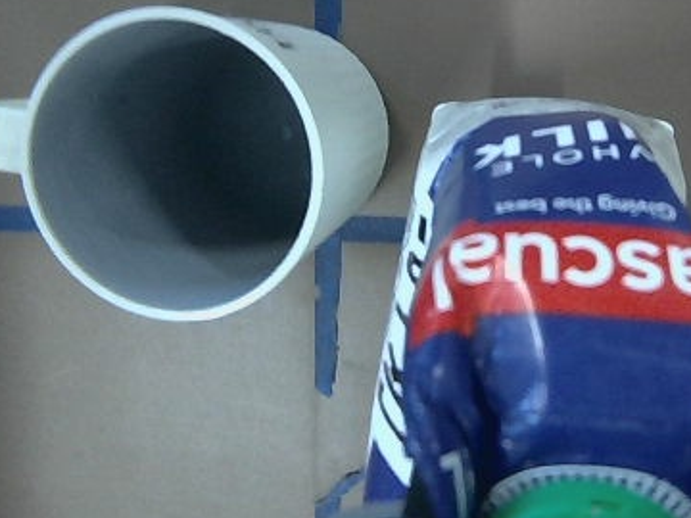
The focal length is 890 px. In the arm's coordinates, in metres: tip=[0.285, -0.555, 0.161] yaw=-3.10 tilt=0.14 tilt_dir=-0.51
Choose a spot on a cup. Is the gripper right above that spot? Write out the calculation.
Cup: at (189, 148)
Going straight down, the gripper lands at: (560, 279)
Offset right in the picture ~ -0.133 m
Offset up in the picture ~ 0.051 m
Picture right, in the arm's axes = (cos(yaw), sin(yaw)) = (cos(-3.10), sin(-3.10)) = (-0.999, -0.042)
Picture up, in the arm's axes = (-sin(yaw), cos(yaw)) = (0.042, -0.999)
Move = offset right * picture right + offset up * picture up = -0.133 * (-0.999, -0.042) + 0.051 * (0.042, -0.999) = (0.135, -0.045) m
Target = tip + move = (0.285, -0.555) + (0.135, -0.045) = (0.420, -0.600) m
Distance to move = sqrt(0.135**2 + (-0.045)**2) = 0.142 m
Lined up (within 0.02 m)? 0.142 >= 0.02, so no
